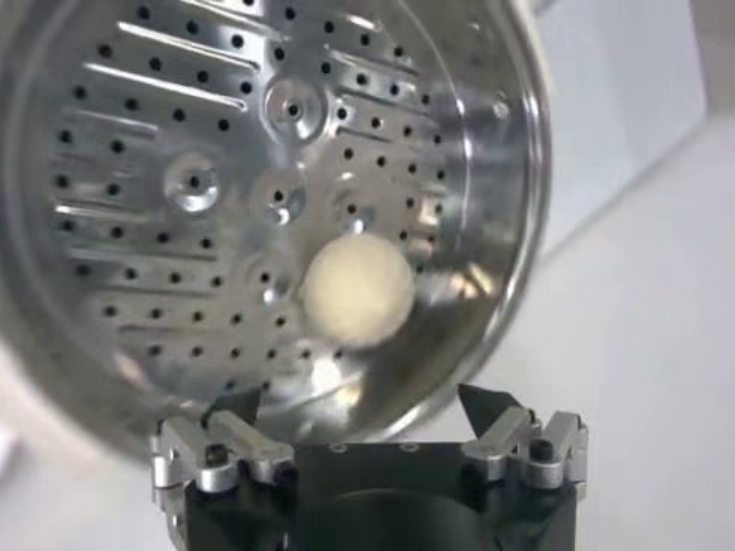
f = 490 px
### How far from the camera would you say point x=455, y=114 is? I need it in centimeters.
About 34.2 cm.

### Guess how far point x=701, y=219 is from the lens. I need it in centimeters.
About 55.8 cm.

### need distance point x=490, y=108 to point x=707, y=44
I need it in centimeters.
About 60.3 cm.

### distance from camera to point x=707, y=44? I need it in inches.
About 28.1 in.

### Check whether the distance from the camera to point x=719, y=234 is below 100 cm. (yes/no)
Yes.

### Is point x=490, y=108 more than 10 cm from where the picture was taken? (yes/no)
Yes.

